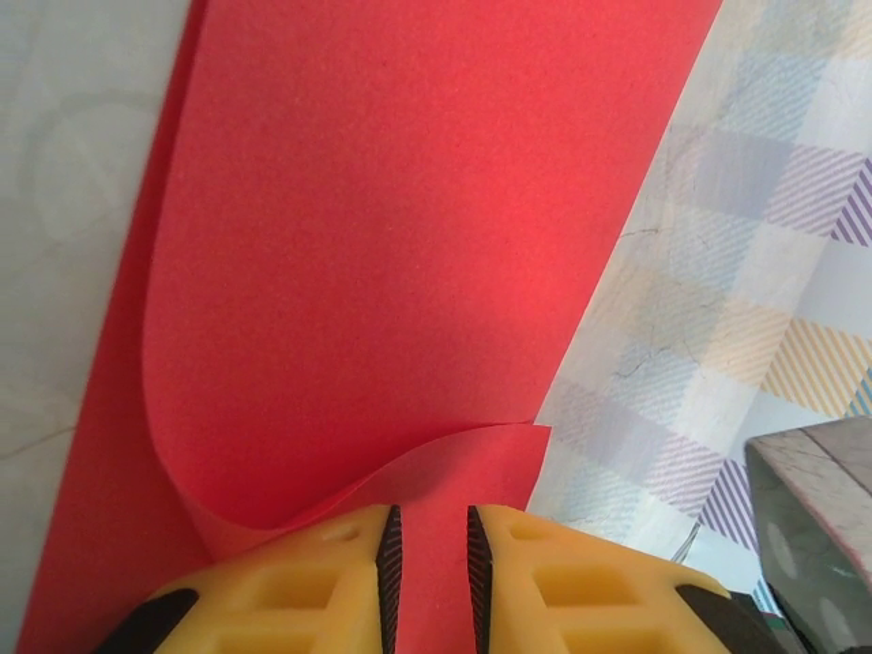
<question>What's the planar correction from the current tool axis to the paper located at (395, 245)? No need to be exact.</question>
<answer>left: 1 cm, up: 5 cm</answer>
